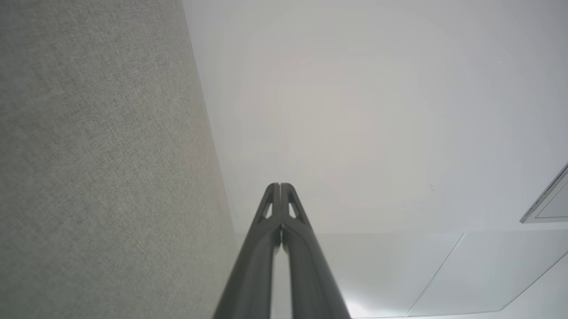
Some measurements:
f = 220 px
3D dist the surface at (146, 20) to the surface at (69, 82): 5 inches
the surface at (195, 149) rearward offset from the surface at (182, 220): 2 inches
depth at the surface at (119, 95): 7 inches
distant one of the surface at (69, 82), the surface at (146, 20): the surface at (146, 20)
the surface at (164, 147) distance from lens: 9 inches
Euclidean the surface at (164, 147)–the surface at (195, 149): 3 inches
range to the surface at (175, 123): 10 inches
